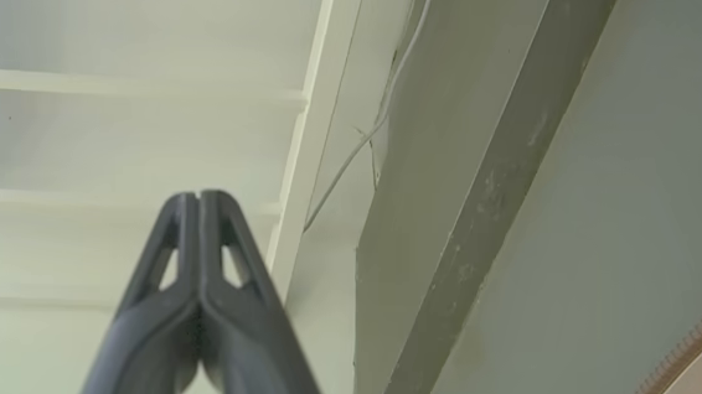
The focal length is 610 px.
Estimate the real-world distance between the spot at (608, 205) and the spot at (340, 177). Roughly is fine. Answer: 0.49 m.
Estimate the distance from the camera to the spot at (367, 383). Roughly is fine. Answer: 1.07 m.
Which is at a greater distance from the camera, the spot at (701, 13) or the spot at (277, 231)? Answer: The spot at (277, 231).
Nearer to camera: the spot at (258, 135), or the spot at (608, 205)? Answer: The spot at (608, 205).
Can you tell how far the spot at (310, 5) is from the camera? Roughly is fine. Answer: 0.97 m.
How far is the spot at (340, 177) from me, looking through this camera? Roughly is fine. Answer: 1.11 m.
